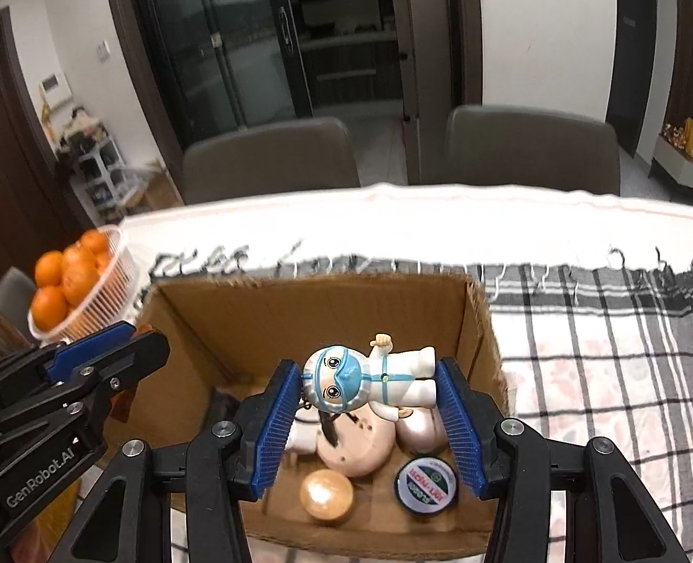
Okay, pixel [346, 111] versus pixel [524, 415]: which one's closer to the camera? Answer: Pixel [524, 415] is closest.
Distance of pixel [322, 28] from camera < 100 cm? (Y/N) Answer: N
How distant is pixel [233, 116] from pixel [524, 415]? Answer in centimeters. Answer: Roughly 163.8 cm.
What distance separates pixel [233, 116] from the camera? Answer in centimeters. Answer: It's roughly 137.5 cm from the lens.
How far away does pixel [557, 210] sit from the point where this was shot? Answer in centimeters. Answer: Depth: 42.3 cm.
Less than 110 cm between the lens and pixel [462, 163]? (Y/N) Answer: Y
